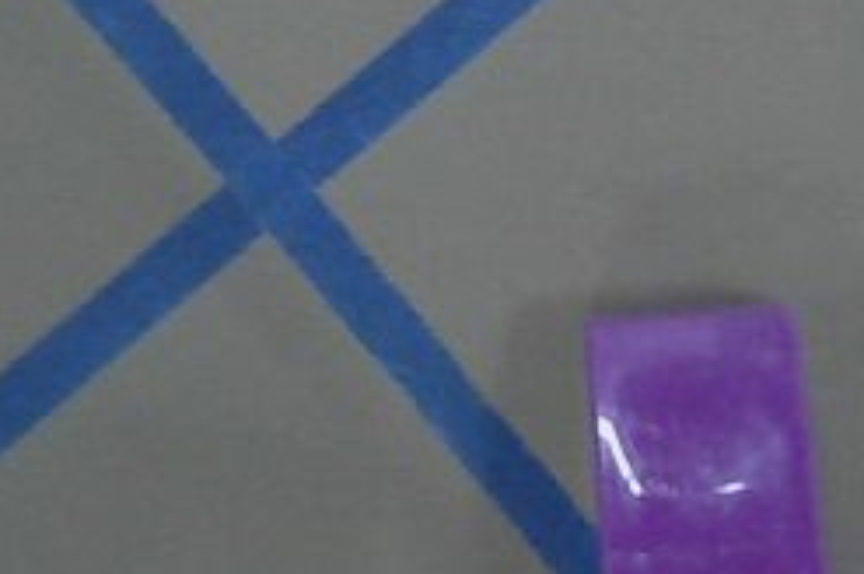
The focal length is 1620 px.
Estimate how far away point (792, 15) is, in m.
0.253
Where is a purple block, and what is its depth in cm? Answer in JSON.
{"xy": [708, 495], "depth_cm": 22.6}
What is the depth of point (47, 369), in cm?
25.7
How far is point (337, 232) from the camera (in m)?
0.255
